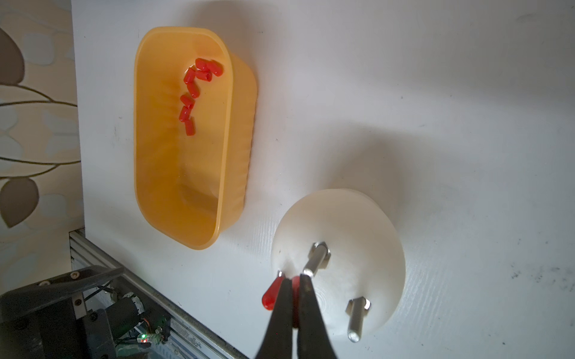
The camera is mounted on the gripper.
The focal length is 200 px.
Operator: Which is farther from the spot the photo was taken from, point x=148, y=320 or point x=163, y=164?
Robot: point x=148, y=320
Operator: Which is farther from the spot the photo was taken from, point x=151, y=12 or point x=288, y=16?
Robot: point x=151, y=12
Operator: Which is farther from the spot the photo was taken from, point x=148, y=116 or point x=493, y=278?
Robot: point x=148, y=116
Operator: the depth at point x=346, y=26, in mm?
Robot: 214
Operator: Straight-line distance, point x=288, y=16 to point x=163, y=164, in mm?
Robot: 269
